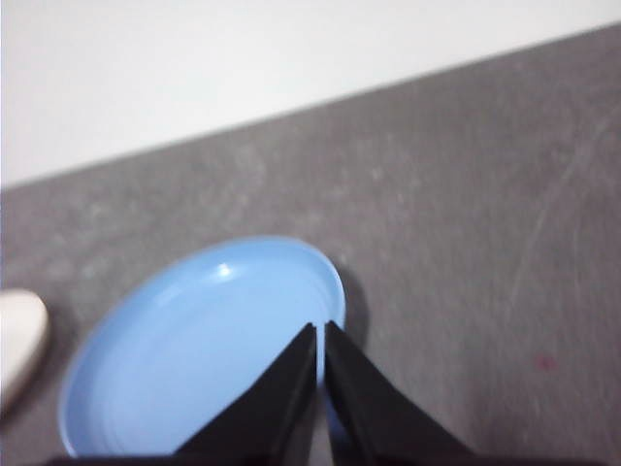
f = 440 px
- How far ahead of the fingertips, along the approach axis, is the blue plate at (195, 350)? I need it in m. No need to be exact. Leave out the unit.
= 0.16
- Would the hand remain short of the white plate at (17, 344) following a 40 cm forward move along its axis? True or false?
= False
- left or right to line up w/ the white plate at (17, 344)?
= left
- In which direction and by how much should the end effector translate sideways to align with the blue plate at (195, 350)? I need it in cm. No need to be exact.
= left 9
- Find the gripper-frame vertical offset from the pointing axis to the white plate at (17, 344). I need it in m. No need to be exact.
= down 0.16
